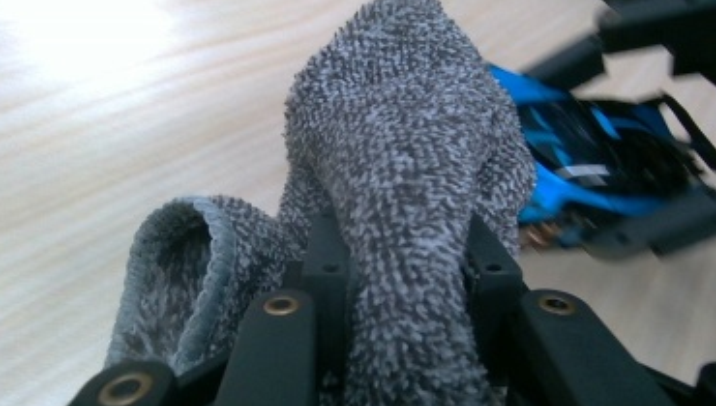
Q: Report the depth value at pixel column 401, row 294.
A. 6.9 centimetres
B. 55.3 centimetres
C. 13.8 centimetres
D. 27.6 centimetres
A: A. 6.9 centimetres
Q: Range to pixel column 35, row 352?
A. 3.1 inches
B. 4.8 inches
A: B. 4.8 inches
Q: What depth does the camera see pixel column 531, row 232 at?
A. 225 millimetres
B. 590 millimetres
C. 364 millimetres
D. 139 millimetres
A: D. 139 millimetres
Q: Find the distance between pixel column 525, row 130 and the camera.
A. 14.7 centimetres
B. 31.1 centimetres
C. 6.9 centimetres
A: A. 14.7 centimetres
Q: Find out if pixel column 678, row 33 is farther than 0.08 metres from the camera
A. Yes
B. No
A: A. Yes
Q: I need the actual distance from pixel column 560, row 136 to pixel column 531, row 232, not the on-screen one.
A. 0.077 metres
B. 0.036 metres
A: B. 0.036 metres
